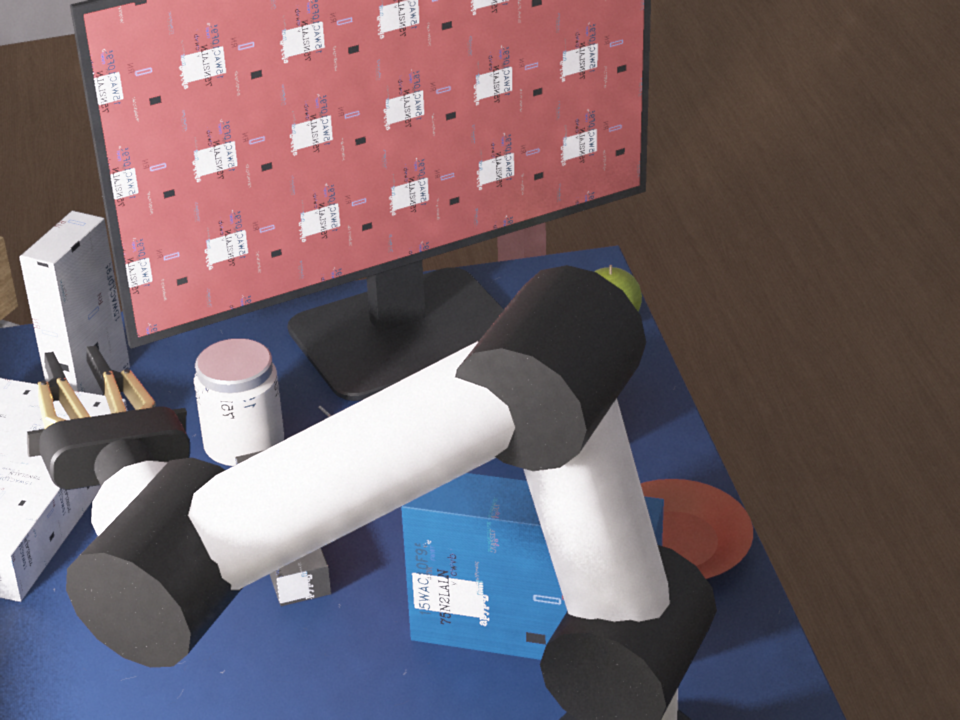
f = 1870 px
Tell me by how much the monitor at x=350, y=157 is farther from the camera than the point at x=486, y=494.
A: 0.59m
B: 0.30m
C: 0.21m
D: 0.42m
B
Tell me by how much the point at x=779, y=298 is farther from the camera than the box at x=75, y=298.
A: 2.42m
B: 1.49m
B
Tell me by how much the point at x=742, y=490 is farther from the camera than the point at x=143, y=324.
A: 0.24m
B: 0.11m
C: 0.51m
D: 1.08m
D
